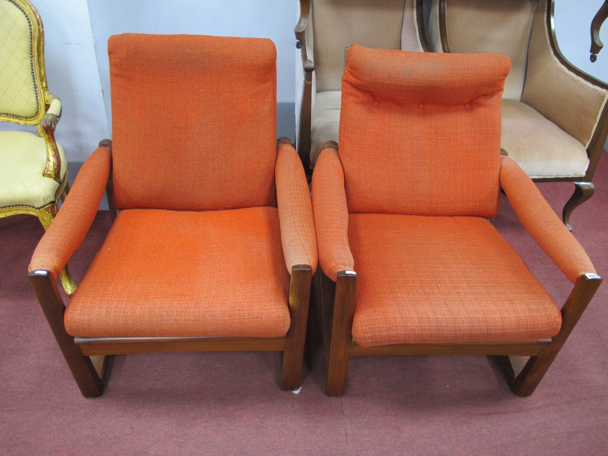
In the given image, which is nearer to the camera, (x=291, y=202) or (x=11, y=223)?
(x=291, y=202)

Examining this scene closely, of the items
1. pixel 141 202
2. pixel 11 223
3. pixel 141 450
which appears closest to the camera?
pixel 141 450

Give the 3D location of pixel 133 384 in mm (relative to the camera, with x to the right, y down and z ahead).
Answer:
(-547, 504, 1377)

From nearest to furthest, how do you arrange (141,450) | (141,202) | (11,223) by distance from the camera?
1. (141,450)
2. (141,202)
3. (11,223)

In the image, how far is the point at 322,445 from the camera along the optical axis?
4.10 ft

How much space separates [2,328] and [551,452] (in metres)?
1.86

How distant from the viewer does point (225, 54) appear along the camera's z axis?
1.33 metres

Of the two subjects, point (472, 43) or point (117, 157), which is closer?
point (117, 157)

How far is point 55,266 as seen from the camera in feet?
3.42

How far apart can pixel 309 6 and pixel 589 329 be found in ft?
5.67

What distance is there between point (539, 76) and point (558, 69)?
108 mm

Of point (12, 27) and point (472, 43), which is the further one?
point (472, 43)

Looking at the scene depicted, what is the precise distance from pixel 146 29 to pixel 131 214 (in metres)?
1.32

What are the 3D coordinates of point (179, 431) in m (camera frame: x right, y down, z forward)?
(-0.37, 0.60, 1.26)

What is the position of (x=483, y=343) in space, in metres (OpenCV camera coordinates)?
(0.51, 0.33, 1.22)

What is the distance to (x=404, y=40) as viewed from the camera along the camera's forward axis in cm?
215

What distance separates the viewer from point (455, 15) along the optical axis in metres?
2.16

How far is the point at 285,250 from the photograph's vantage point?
1.13 m

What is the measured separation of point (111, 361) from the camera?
1.44 metres

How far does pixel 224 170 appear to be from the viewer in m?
1.44

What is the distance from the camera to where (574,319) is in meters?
1.18

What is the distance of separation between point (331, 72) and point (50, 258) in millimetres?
1592

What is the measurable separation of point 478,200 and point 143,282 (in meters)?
1.13
